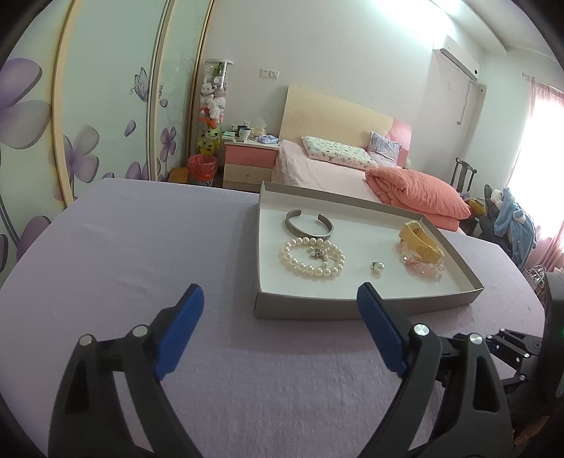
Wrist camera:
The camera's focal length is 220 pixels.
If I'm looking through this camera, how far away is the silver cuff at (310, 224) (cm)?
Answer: 31cm
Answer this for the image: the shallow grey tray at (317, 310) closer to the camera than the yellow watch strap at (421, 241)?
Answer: Yes
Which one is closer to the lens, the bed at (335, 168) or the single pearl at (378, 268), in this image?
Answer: The single pearl
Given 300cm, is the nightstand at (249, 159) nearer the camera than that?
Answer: Yes
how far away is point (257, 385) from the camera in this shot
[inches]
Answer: 5in
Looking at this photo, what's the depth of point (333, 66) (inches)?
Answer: 64in
